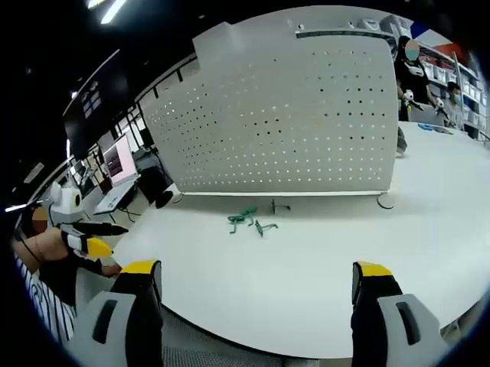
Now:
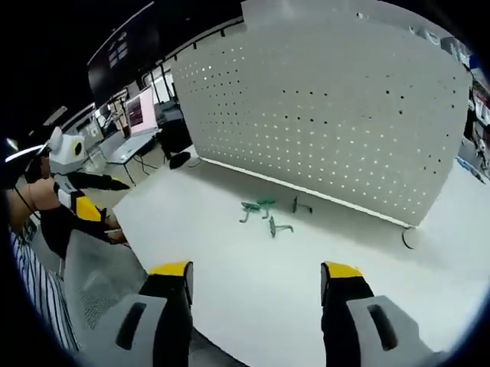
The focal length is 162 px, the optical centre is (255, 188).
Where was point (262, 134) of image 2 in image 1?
[232, 156]
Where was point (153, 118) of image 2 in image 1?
[132, 165]
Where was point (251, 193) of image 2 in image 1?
[233, 208]
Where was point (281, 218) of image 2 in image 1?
[264, 220]
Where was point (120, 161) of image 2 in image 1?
[109, 209]
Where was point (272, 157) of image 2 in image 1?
[244, 174]
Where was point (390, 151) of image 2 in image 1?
[338, 135]
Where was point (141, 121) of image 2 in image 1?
[120, 170]
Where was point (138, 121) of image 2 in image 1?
[117, 170]
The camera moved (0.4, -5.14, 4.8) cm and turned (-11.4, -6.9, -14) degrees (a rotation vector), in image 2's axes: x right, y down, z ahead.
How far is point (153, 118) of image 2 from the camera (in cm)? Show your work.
Same point in image 1: (132, 165)
Lens distortion: too large to triangulate
Depth by eye ≈ 61.5 cm
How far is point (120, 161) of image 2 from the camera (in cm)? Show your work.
Same point in image 1: (109, 209)
Lens distortion: too large to triangulate
Depth by eye ≈ 51.1 cm
